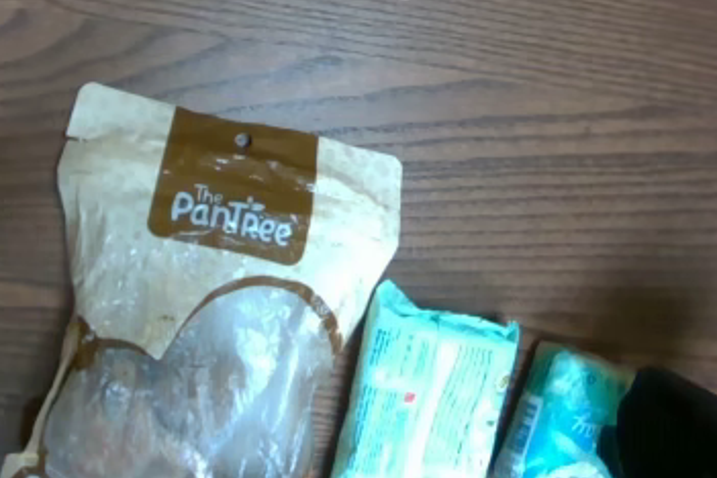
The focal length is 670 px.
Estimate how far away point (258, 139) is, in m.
0.309
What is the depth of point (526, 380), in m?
0.339
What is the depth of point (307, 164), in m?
0.309
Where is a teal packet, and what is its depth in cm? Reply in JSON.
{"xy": [417, 436], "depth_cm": 30.8}
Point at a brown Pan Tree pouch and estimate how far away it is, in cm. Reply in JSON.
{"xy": [235, 217], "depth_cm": 28.8}
